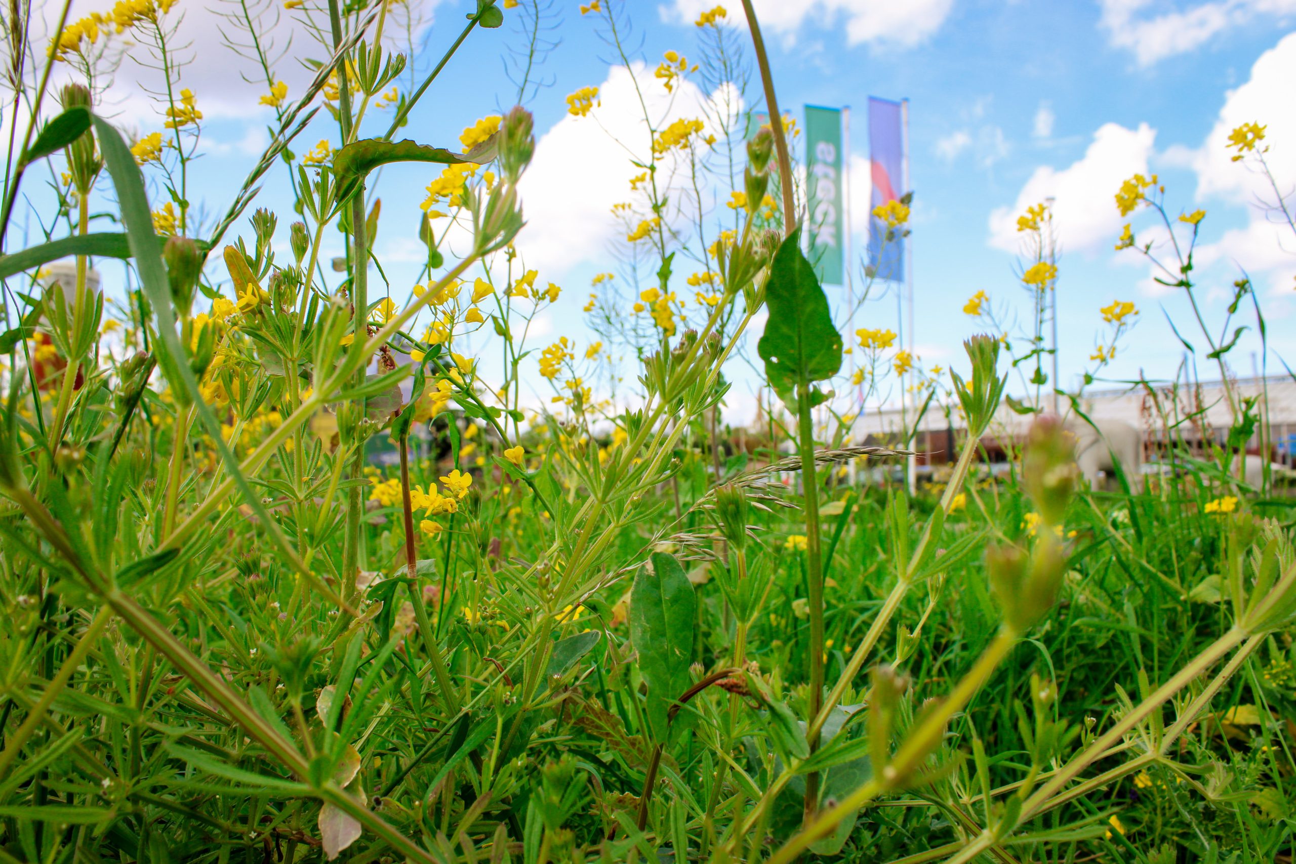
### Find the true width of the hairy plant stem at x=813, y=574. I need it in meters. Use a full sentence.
The true width of the hairy plant stem at x=813, y=574 is 0.004 m.

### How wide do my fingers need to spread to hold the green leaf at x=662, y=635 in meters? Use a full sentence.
To grasp the green leaf at x=662, y=635, the gripper must open about 0.026 m.

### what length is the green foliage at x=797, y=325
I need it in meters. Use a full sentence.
Along its longest axis, the green foliage at x=797, y=325 measures 0.061 m.

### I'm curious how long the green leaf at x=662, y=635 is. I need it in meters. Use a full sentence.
The length of the green leaf at x=662, y=635 is about 0.077 m.

